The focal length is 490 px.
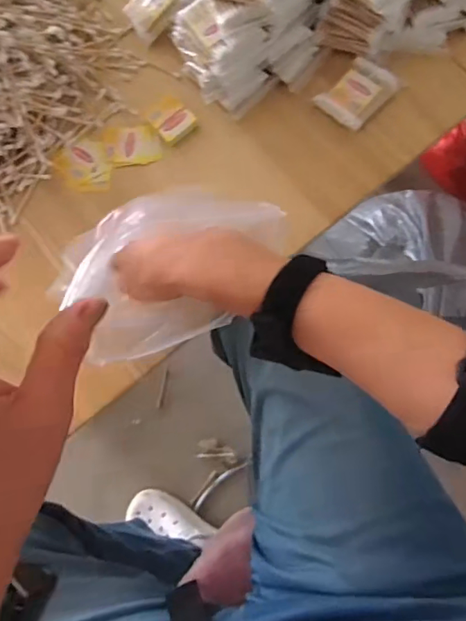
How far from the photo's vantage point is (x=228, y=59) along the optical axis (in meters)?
0.466

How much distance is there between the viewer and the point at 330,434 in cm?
42.9

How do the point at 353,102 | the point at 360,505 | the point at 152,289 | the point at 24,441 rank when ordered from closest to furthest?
the point at 24,441, the point at 152,289, the point at 360,505, the point at 353,102

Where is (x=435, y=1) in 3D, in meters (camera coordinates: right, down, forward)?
(0.211, -0.321, 0.487)

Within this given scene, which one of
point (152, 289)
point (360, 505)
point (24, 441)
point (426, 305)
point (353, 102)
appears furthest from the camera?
point (426, 305)

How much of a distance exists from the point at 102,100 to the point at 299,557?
0.488 m

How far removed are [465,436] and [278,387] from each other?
0.219 m

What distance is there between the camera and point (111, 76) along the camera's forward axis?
0.525m

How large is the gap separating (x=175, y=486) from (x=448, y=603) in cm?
63.9

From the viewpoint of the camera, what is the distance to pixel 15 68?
47.0 cm

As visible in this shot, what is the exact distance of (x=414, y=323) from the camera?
27.2 cm

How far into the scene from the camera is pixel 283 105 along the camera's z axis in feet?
1.677

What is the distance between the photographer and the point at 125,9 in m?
0.539

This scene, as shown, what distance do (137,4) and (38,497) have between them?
511 mm

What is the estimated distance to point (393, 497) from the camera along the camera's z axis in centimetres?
40.9

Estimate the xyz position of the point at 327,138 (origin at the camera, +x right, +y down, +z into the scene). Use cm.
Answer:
(10.0, -18.2, 50.6)

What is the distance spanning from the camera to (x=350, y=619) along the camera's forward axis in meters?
0.388

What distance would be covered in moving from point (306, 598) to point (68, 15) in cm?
61.0

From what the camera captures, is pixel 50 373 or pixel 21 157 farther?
pixel 21 157

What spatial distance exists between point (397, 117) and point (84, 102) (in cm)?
33.8

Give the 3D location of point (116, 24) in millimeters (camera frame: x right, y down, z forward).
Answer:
(-132, -327, 544)

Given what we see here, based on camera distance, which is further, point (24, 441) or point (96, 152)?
point (96, 152)

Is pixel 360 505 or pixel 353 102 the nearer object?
pixel 360 505
